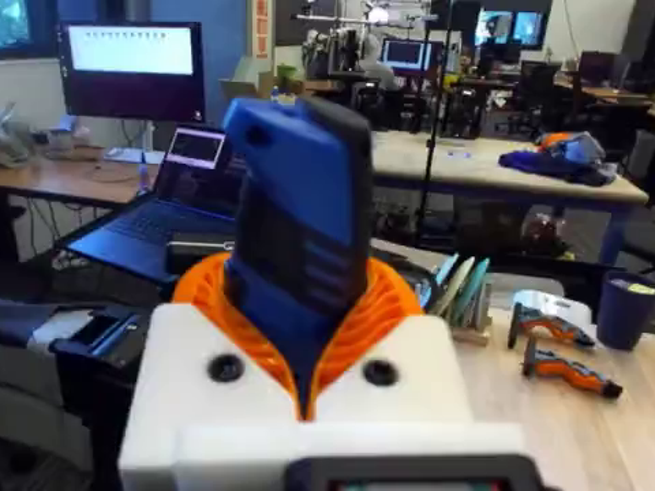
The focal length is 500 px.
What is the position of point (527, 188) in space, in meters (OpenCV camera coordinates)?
(0.850, -0.243, 2.189)

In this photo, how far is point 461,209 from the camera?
9.864 feet

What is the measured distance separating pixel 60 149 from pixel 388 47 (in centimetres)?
364.5

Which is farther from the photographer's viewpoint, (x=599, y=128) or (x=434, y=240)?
(x=599, y=128)

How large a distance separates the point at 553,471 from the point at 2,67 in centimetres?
276.7

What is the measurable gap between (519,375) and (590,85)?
5.871 metres

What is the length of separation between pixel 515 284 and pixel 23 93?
8.333 ft

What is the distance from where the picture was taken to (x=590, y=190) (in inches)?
85.87

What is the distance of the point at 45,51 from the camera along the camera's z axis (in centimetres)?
260.3

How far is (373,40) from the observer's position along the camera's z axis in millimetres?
4427

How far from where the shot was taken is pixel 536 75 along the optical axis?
537.2 cm

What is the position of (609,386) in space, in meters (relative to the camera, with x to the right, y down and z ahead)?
(0.366, 0.184, 0.678)

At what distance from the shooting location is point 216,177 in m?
1.140

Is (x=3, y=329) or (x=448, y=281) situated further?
(x=448, y=281)

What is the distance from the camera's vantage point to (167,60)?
1843mm

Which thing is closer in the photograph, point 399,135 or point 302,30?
point 399,135

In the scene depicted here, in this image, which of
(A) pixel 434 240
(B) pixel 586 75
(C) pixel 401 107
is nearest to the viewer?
(A) pixel 434 240

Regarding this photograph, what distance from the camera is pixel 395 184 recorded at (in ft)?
7.477

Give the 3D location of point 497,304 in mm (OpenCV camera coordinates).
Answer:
(313, 110, 950)

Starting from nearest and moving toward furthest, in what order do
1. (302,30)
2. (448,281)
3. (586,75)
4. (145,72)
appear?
(448,281) → (145,72) → (302,30) → (586,75)

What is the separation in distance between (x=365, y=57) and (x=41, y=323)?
4.152 m

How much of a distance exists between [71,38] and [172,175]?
1.146 meters

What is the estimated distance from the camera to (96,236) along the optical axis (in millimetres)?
1043
